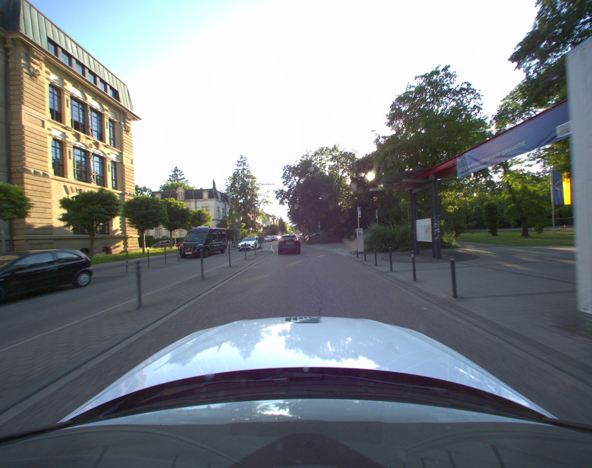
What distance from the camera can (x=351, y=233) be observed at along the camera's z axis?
3244 cm

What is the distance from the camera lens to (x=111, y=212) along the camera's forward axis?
662 inches

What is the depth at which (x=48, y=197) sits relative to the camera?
57.9ft

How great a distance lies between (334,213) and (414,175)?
20.3 m

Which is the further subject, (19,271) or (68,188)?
(68,188)

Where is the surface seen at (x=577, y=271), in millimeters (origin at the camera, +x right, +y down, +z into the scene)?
(3972, 551, 3173)

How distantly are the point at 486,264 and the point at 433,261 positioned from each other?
6.21 ft

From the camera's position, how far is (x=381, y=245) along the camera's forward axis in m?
15.6

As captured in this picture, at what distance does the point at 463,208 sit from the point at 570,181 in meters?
39.3

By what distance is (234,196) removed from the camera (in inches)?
2499

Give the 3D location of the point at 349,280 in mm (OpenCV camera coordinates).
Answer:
(1599, 1529, 7245)

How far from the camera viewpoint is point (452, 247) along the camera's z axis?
15.2 metres

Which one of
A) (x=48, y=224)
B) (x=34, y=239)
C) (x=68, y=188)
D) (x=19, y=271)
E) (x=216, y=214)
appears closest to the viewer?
(x=19, y=271)

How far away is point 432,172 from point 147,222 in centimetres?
2313

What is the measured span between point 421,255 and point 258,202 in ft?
183

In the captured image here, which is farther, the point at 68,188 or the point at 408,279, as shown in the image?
the point at 68,188

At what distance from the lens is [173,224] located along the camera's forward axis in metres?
25.1

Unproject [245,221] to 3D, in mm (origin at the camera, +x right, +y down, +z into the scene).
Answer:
(-15328, -3165, 62346)

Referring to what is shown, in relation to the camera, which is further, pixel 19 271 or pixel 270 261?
pixel 270 261

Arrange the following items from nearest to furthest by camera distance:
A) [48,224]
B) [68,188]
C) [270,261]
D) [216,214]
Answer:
1. [270,261]
2. [48,224]
3. [68,188]
4. [216,214]

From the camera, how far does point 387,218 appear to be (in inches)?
916

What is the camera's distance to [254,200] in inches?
2483

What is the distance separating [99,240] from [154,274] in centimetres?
1769
